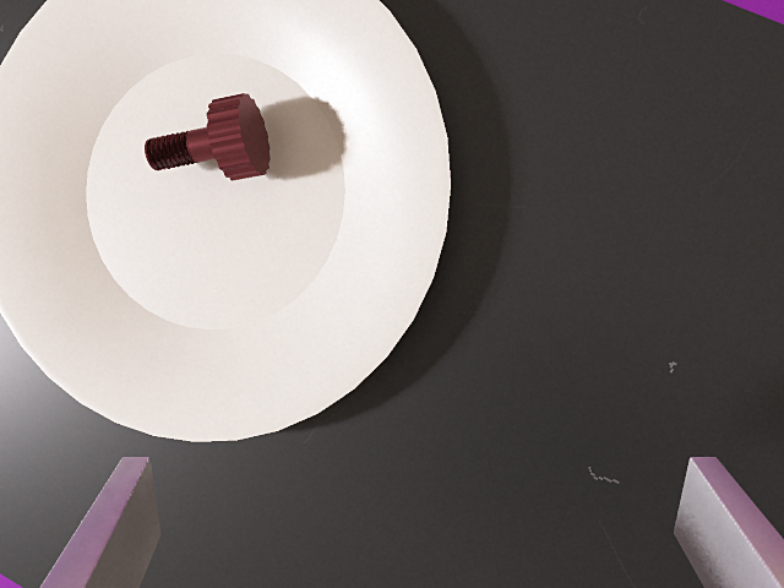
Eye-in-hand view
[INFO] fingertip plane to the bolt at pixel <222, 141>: 12 cm.
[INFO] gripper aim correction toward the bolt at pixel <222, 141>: Left 6 cm, up 5 cm.
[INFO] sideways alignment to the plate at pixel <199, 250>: Left 8 cm.
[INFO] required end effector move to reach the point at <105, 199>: Left 11 cm, up 2 cm, forward 15 cm.
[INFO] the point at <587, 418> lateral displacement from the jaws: Right 6 cm.
